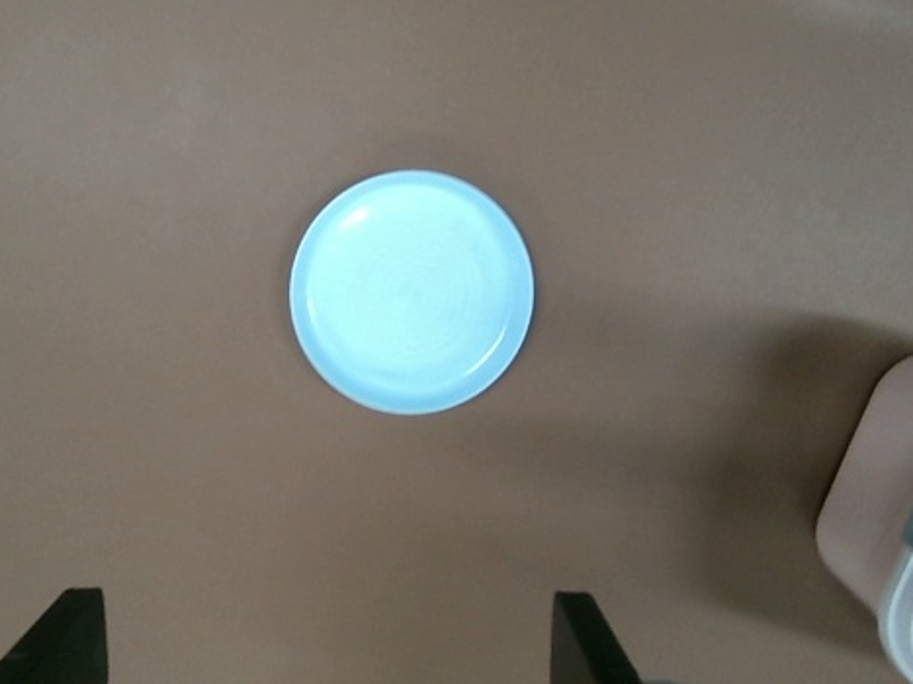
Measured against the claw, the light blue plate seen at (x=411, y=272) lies right.
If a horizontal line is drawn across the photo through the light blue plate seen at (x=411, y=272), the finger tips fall below it.
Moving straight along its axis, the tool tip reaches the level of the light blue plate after 43.4cm.
